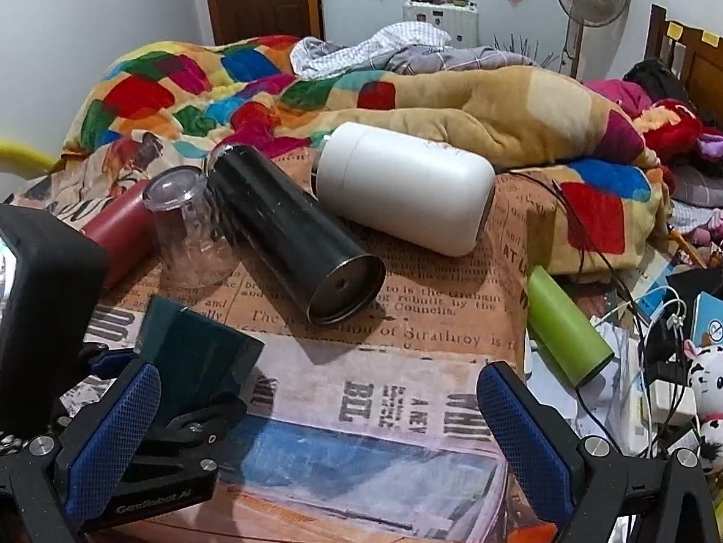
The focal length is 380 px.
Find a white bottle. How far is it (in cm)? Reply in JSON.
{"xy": [426, 193], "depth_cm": 25.1}
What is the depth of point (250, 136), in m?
0.623
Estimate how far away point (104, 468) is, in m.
0.073
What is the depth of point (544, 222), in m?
0.409
